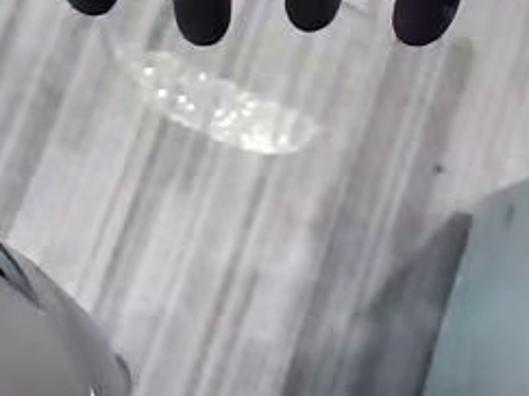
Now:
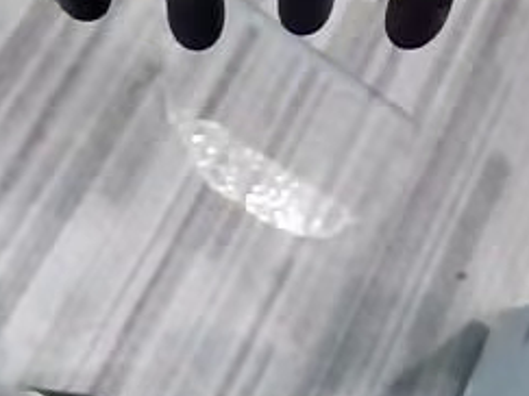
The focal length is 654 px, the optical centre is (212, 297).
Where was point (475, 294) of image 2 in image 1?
[455, 185]
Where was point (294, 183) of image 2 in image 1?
[254, 101]
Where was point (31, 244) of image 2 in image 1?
[1, 204]
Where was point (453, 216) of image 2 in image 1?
[423, 110]
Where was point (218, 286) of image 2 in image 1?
[194, 217]
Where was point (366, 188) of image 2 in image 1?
[329, 95]
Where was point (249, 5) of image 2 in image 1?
out of view
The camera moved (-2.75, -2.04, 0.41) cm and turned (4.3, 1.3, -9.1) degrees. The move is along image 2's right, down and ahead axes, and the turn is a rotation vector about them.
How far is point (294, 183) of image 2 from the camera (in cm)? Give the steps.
Same point in image 1: (254, 101)
Lens distortion: small
Without the rotation = (254, 101) rotated by (-4.3, -1.3, 9.1) degrees = (265, 161)
Parallax in x = 265 - 294 = -29 px
Pixels from centre = 265 - 212 = 53 px
Depth = (focal length × move right - pixels from centre × move ahead) / parallax = (654 × (-2.75) - 53 × 0.41) / (-29) = (-1798.5 - 21.73) / (-29) = -1820.23 / (-29) = 62.8 cm
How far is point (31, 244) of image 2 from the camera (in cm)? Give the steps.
Same point in image 1: (1, 204)
Lens distortion: small
Without the rotation = (1, 204) rotated by (-4.3, -1.3, 9.1) degrees = (0, 220)
Parallax in x = 0 - 31 = -31 px
Pixels from centre = 0 - 212 = -212 px
Depth = (focal length × move right - pixels from centre × move ahead) / parallax = (654 × (-2.75) - (-212) × 0.41) / (-31) = (-1798.5 - (-86.92)) / (-31) = -1711.58 / (-31) = 55.2 cm
